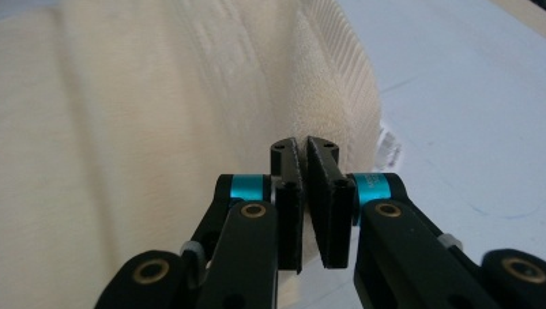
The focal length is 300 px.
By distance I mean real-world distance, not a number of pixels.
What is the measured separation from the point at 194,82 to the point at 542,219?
283mm

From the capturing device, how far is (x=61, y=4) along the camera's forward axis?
31.6 cm

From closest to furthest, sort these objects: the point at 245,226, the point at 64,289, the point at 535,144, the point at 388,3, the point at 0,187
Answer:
the point at 245,226 < the point at 64,289 < the point at 0,187 < the point at 535,144 < the point at 388,3

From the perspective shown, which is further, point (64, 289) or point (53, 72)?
point (53, 72)

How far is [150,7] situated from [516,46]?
0.378 metres

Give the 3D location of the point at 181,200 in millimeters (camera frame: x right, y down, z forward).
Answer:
(-63, 32, 204)

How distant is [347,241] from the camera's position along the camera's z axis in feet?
0.275

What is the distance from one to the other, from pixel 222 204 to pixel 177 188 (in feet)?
0.448

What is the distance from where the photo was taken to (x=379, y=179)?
0.086 meters

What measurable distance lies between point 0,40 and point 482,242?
0.448 meters

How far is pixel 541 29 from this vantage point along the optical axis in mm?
308

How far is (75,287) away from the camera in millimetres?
175

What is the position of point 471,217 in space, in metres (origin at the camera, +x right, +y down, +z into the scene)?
(0.136, 0.043, 0.203)

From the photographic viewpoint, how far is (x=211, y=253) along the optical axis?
0.240ft

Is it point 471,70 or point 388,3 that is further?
point 388,3

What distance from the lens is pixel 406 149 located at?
0.752 ft

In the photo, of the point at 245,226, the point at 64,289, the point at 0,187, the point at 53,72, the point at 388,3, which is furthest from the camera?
the point at 388,3

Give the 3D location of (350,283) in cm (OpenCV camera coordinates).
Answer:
(4.7, 7.9, 18.0)

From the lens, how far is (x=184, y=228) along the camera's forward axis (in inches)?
7.67

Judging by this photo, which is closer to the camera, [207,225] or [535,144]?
[207,225]

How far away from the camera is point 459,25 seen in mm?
307

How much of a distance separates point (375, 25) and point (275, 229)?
301 millimetres

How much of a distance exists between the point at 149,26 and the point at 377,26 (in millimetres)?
234
